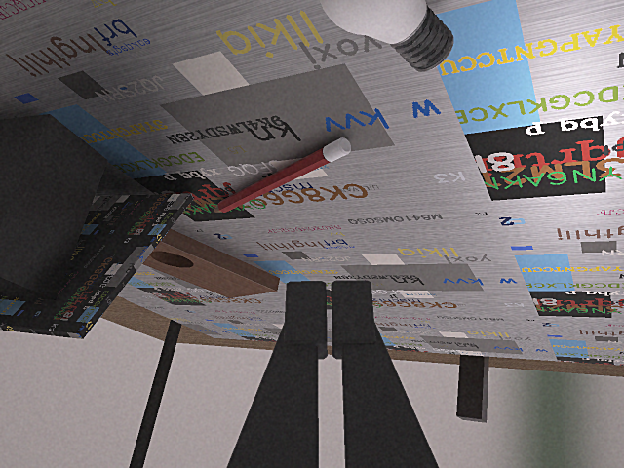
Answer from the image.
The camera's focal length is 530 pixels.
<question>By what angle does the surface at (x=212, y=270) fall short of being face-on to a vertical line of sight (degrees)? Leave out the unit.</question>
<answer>0</answer>
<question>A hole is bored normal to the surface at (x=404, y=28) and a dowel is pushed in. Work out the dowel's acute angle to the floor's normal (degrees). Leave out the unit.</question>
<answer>31</answer>
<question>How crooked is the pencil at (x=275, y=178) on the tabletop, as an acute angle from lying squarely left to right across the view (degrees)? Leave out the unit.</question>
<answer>51</answer>
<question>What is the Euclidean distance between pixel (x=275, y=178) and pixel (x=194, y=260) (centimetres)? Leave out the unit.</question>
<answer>17.4</answer>
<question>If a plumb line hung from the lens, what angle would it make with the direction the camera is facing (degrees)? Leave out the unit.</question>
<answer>67</answer>
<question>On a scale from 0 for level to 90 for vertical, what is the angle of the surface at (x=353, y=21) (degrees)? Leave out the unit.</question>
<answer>11</answer>
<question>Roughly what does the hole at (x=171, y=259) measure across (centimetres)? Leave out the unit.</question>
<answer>3.8</answer>
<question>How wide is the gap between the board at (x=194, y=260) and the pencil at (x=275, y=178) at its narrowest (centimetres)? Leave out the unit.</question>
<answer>7.4</answer>
